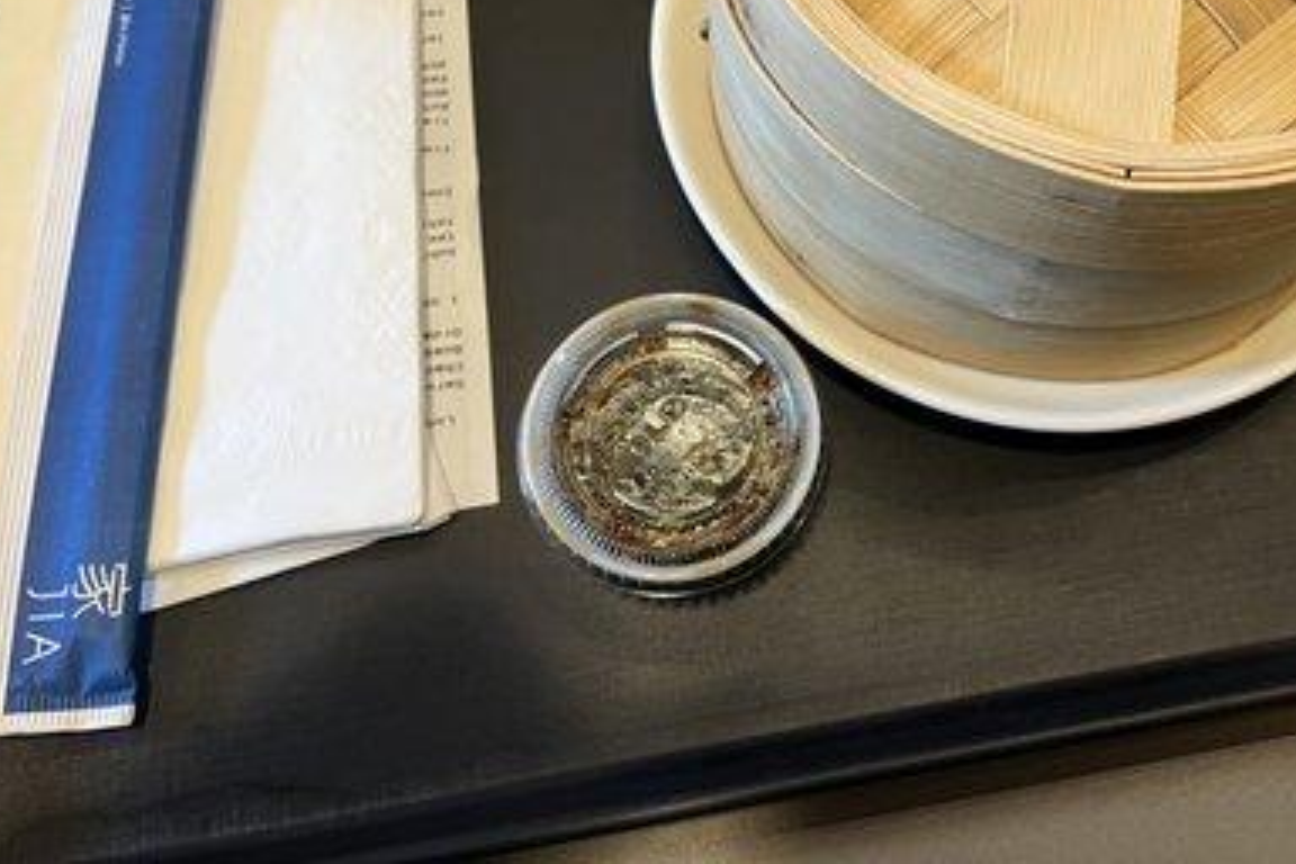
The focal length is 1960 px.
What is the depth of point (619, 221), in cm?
48.7
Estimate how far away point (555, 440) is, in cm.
44.6
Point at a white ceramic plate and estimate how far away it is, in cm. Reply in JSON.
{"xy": [956, 383], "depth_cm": 44.5}
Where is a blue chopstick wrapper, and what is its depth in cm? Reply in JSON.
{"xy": [109, 258], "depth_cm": 45.3}
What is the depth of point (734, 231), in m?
0.456
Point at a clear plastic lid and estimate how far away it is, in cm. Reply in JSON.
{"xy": [673, 443], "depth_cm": 45.4}
